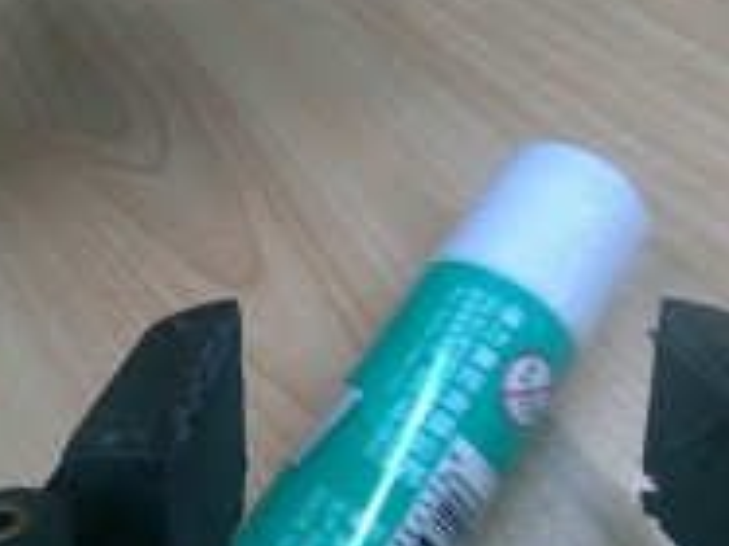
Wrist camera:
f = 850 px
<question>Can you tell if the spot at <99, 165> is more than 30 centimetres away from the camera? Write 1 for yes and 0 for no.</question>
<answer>0</answer>
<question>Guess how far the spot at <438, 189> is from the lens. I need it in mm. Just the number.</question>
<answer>155</answer>
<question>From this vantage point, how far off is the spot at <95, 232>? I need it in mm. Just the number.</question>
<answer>159</answer>
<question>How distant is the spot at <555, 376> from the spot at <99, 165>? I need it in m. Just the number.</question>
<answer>0.103</answer>
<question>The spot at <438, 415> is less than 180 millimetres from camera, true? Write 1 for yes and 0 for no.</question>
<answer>1</answer>
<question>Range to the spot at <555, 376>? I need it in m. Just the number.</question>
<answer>0.112</answer>
